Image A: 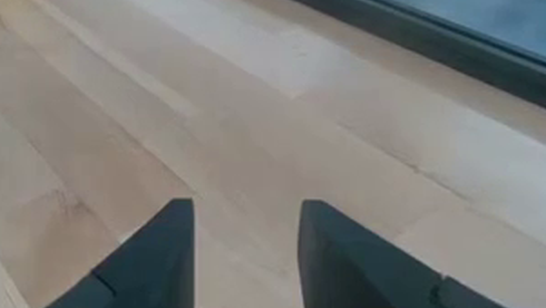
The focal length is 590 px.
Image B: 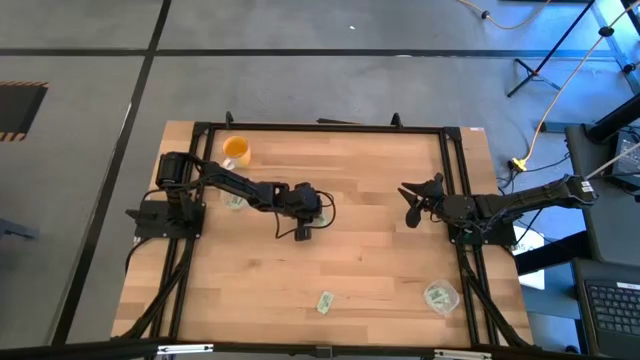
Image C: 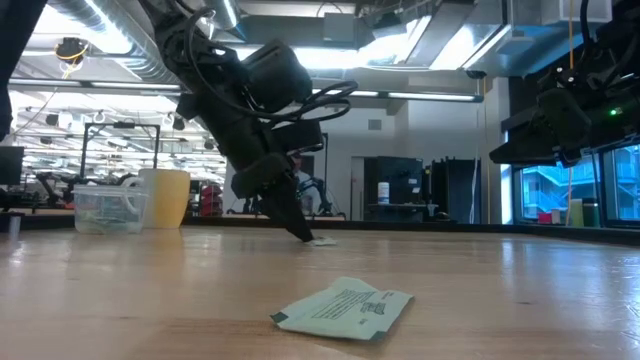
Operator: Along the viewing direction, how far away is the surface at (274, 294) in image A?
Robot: 0.248 m
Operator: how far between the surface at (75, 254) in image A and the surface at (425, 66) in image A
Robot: 0.254 m
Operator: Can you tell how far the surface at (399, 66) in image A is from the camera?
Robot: 0.396 m
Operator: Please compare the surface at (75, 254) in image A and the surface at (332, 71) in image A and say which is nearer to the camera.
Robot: the surface at (75, 254) in image A
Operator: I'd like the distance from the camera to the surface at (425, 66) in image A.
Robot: 0.397 m
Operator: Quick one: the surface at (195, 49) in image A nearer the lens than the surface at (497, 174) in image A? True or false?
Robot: false
